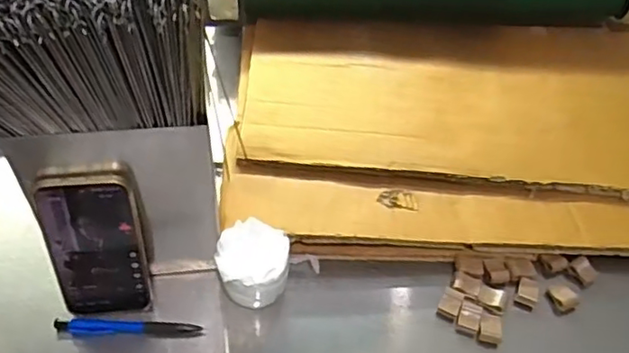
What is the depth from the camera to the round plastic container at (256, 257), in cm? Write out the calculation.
Opposite edges: (251, 217), (251, 308)
Physical size across the view: about 8.8 cm
Size in the image = 308 - 217 = 91 px
Focal length: about 610 px
Depth = focal length * physical size / size in the image = 610 * 8.8 / 91 = 59.0 cm
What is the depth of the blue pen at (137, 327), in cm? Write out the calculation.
Opposite edges: (53, 325), (203, 327)
Physical size across the view: about 14.0 cm
Size in the image = sqrt((203 - 53)^2 + (327 - 325)^2) = 150 px
Depth = focal length * physical size / size in the image = 610 * 14.0 / 150 = 56.9 cm
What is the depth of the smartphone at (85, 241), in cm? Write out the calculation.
Opposite edges: (78, 185), (108, 311)
Physical size across the view: about 11.2 cm
Size in the image = sqrt((108 - 78)^2 + (311 - 185)^2) = 130 px
Depth = focal length * physical size / size in the image = 610 * 11.2 / 130 = 52.6 cm
